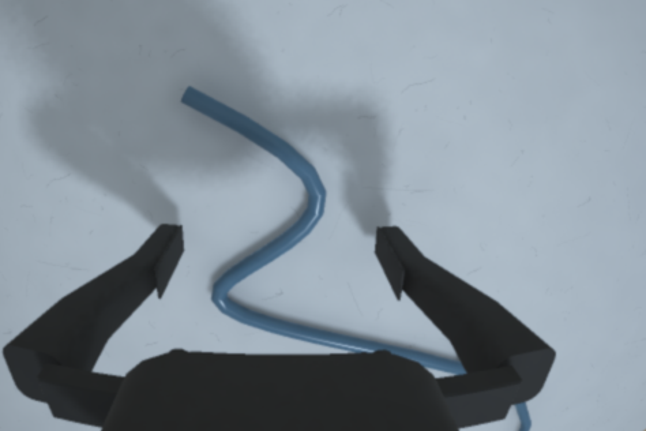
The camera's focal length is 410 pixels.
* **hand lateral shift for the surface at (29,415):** 16 cm to the left
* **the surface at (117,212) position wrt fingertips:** 7 cm to the left / 1 cm up / 1 cm forward
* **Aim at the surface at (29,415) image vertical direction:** Down
